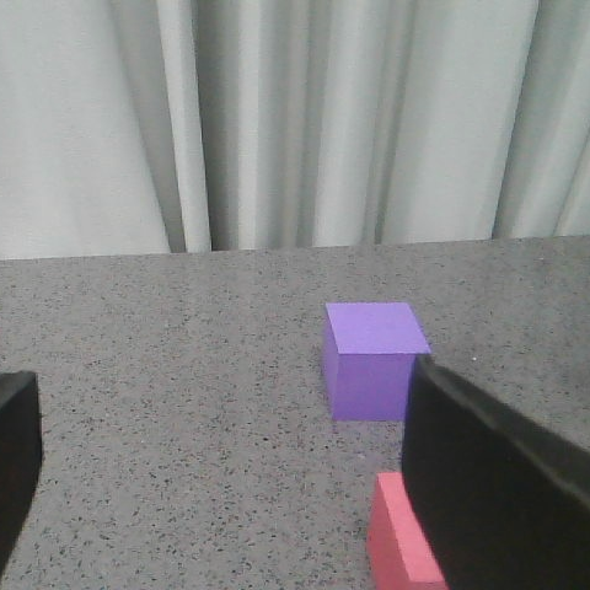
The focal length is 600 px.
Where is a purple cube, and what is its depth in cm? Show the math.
Location: (373, 341)
Edges: (376, 302), (376, 419)
Span in pixels = 419 - 302 = 117 px
Actual span ≈ 8.3 cm
Distance = focal length · actual span / span in pixels = 600 · 8.3 / 117 = 42.6 cm
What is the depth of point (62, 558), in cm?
34.0
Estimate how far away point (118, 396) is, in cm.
45.3
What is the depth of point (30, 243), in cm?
64.4
